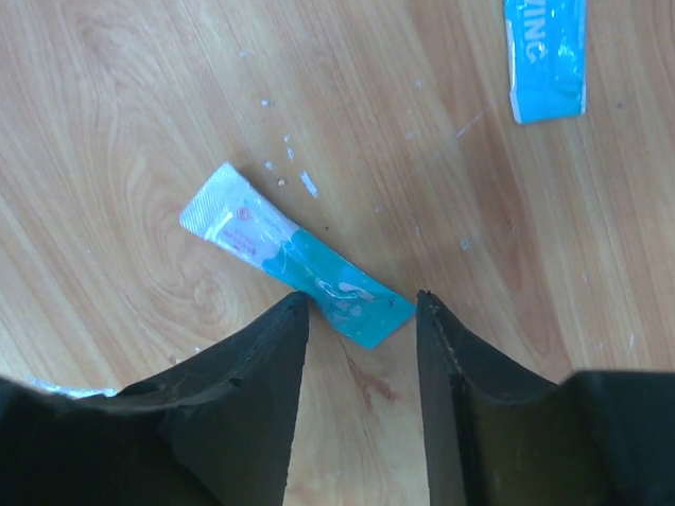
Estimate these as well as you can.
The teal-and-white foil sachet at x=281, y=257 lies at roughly 0.15m from the camera.
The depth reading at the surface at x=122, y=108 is 0.14m.
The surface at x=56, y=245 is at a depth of 0.15m.
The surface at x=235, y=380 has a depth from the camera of 0.08m.
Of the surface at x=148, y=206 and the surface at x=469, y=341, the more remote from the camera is the surface at x=148, y=206.
